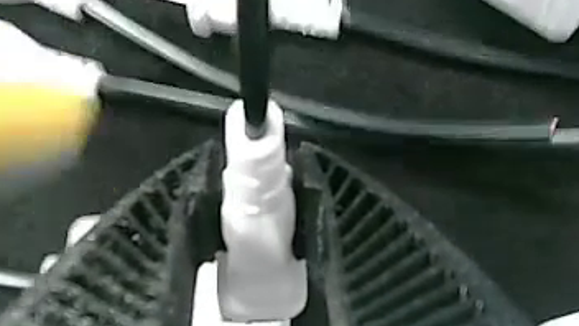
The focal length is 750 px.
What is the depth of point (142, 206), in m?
0.112
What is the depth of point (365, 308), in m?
0.092
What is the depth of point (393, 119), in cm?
18.0
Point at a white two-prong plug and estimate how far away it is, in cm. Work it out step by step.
Location: (250, 209)
Endpoints: (221, 211), (295, 211)
Span in the image = 295 - 221 = 74 px
True span ~ 1.2 cm
Distance = focal length * true span / span in the image = 750 * 1.2 / 74 = 12.2 cm
